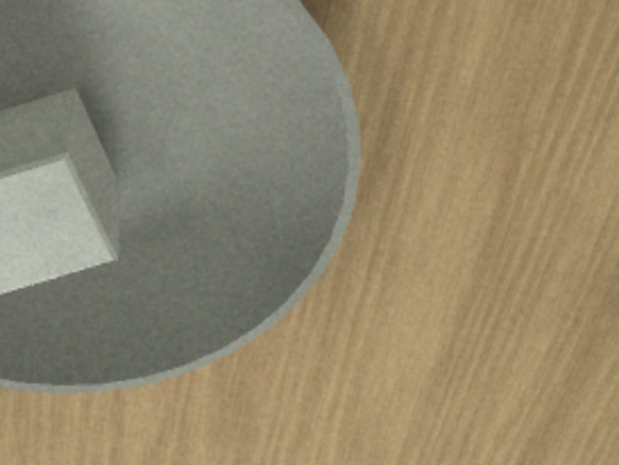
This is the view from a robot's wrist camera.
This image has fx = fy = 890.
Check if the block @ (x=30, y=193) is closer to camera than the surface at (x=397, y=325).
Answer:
Yes.
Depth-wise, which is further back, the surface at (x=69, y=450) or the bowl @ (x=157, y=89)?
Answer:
The surface at (x=69, y=450).
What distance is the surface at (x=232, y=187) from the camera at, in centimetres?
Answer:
About 23.8cm.
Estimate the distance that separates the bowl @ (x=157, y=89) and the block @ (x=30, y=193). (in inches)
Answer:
About 1.7in.
